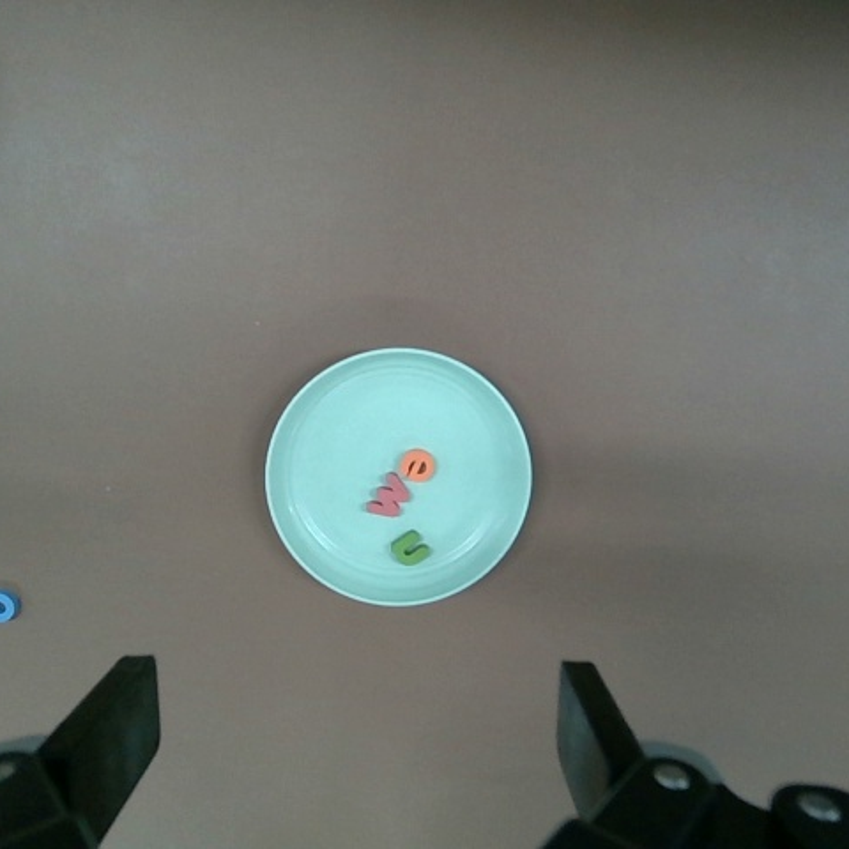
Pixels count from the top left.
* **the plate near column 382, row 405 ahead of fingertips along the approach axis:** 36 centimetres
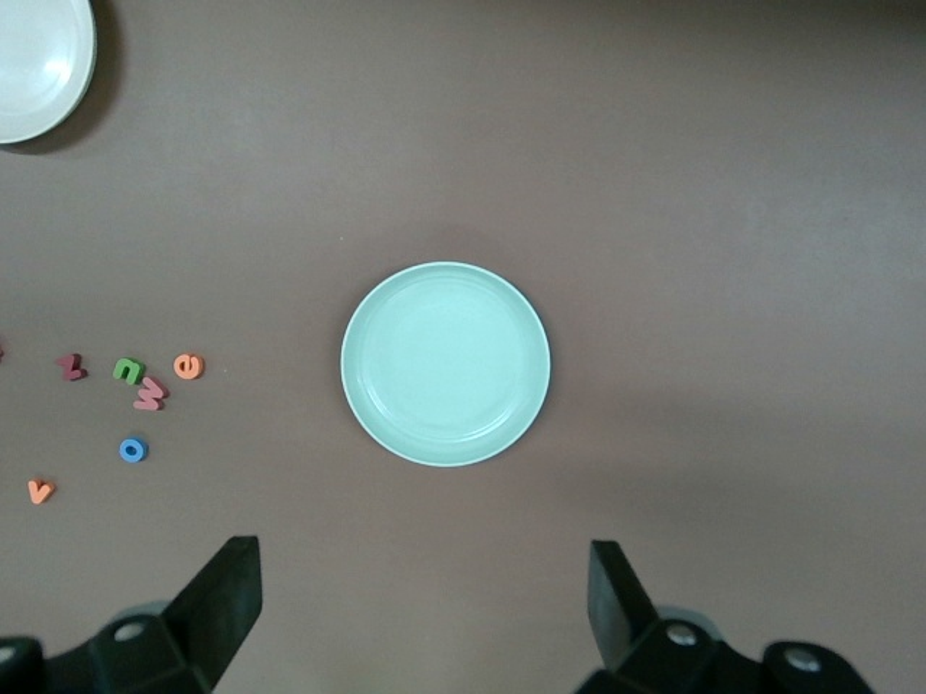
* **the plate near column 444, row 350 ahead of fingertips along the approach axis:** 39 centimetres
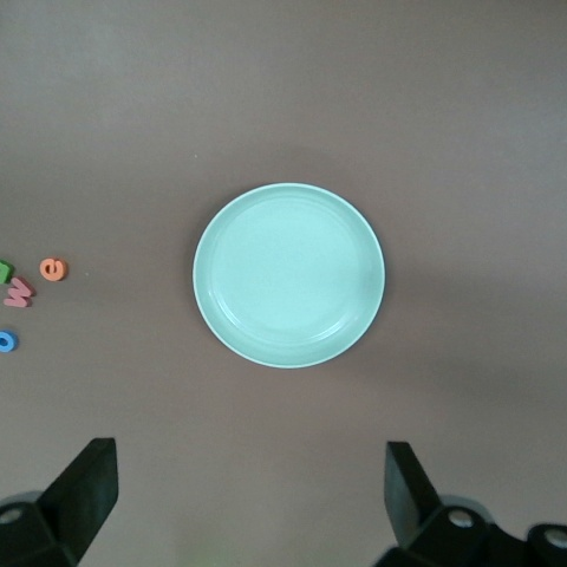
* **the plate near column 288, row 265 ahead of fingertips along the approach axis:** 33 centimetres
